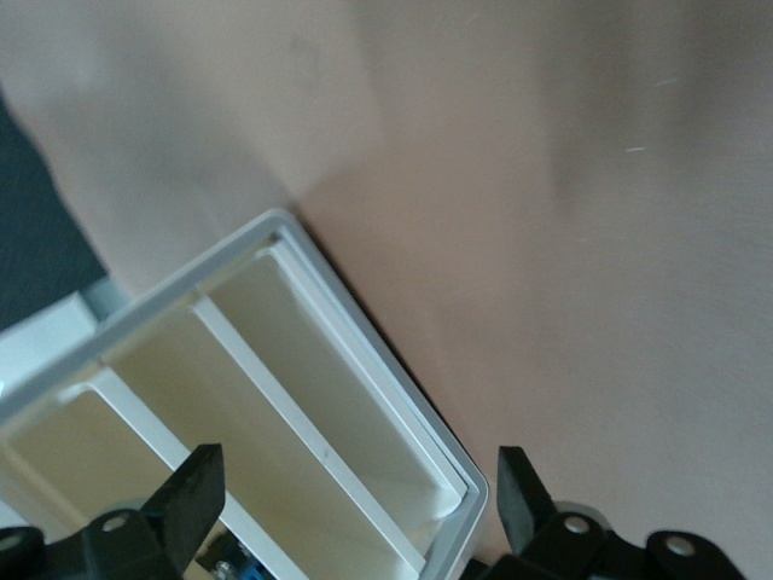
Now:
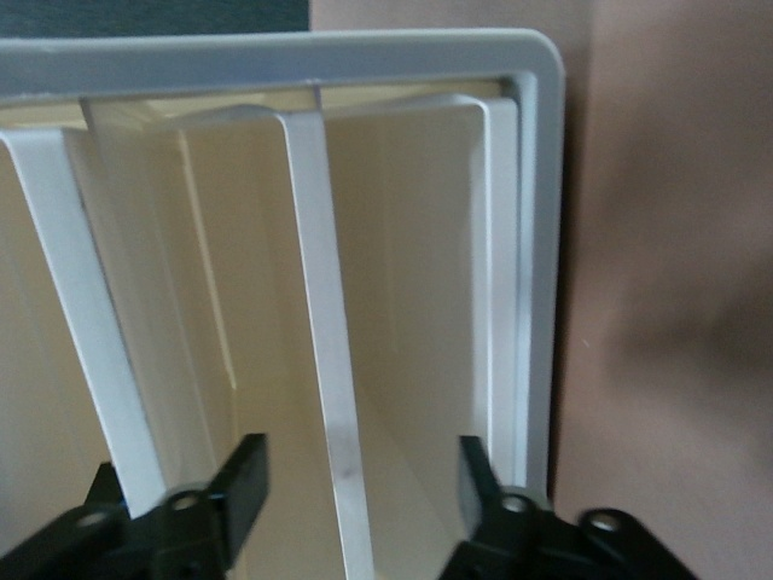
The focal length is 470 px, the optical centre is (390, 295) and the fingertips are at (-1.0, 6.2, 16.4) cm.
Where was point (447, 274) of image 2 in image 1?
[306, 337]
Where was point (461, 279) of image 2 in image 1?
[314, 333]
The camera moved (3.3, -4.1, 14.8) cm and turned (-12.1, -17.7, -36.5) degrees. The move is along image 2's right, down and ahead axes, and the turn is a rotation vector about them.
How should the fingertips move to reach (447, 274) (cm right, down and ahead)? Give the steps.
In image 1: (306, 337)
Lens distortion: small
With the camera's turn undone = (306, 337) rotated by (12.1, 17.7, 36.5) degrees = (466, 230)
Parallax in y = 230 − 274 = -44 px
Pixels from centre = 230 − 295 = -65 px
Depth = (focal length × move down − pixels from centre × move ahead) / parallax = (470 × (-4.1) − (-65) × 14.8) / (-44) = (-1927 − (-962)) / (-44) = -965 / (-44) = 21.9 cm
Right of the camera = (x − centre x) × depth / focal length = (447 − 390) × 21.9 / 470 = 2.7 cm
Down from the camera = (y − centre y) × depth / focal length = (274 − 295) × 21.9 / 470 = -1.0 cm
Offset = (right, down, depth) − fingertips = (2.7, -1.0, 21.9) − (-1.0, 6.2, 16.4) = (3.7, -7.2, 5.5) cm
Between the fingers? no
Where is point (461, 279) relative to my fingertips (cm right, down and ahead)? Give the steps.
In image 1: (314, 333)
Lens distortion: small
With the camera's turn undone = (314, 333) rotated by (12.1, 17.7, 36.5) degrees = (475, 231)
Parallax in y = 231 − 279 = -48 px
Pixels from centre = 231 − 295 = -64 px
Depth = (focal length × move down − pixels from centre × move ahead) / parallax = (470 × (-4.1) − (-64) × 14.8) / (-48) = (-1927 − (-947.2)) / (-48) = -979.8 / (-48) = 20.4 cm
Right of the camera = (x − centre x) × depth / focal length = (461 − 390) × 20.4 / 470 = 3.1 cm
Down from the camera = (y − centre y) × depth / focal length = (279 − 295) × 20.4 / 470 = -0.7 cm
Offset = (right, down, depth) − fingertips = (3.1, -0.7, 20.4) − (-1.0, 6.2, 16.4) = (4.1, -6.9, 4.0) cm
Between the fingers? no
